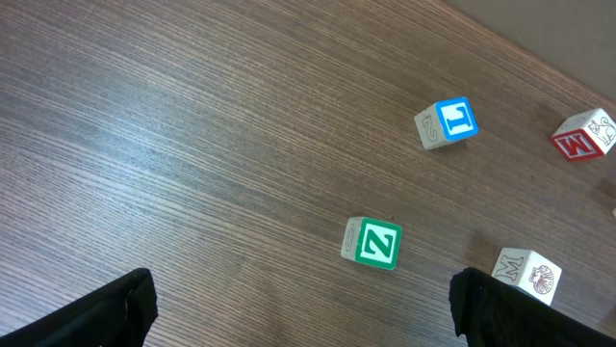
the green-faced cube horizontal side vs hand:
right
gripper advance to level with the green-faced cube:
9.6 cm
